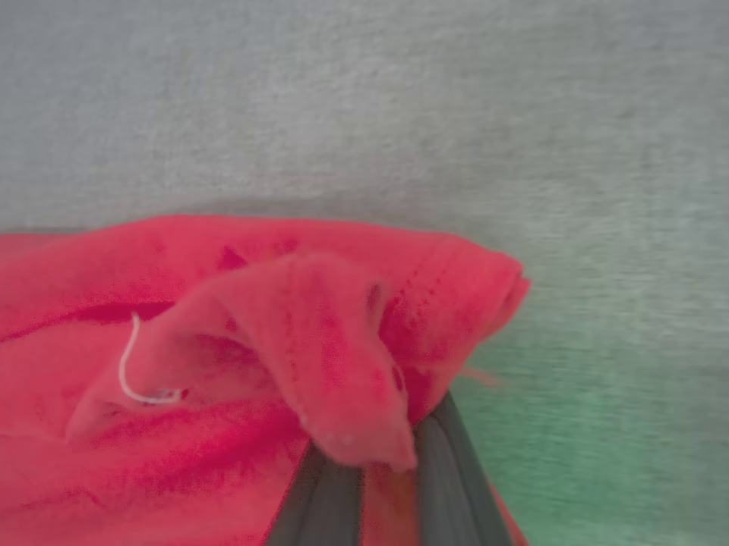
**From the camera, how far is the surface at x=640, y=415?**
Approx. 9.2 centimeters.

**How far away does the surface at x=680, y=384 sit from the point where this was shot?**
Approx. 9.0 centimeters.

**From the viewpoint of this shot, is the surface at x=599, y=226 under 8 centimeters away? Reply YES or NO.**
NO.

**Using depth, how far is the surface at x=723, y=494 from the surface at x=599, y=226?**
Approx. 7.5 centimeters.

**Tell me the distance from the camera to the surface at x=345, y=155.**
Approx. 11.7 centimeters.

